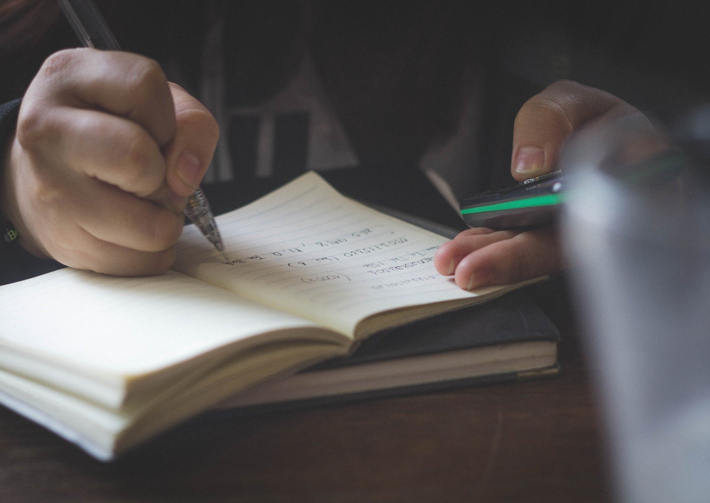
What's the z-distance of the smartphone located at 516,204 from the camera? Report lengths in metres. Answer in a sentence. The picture puts the smartphone located at 516,204 at a depth of 0.276 m.
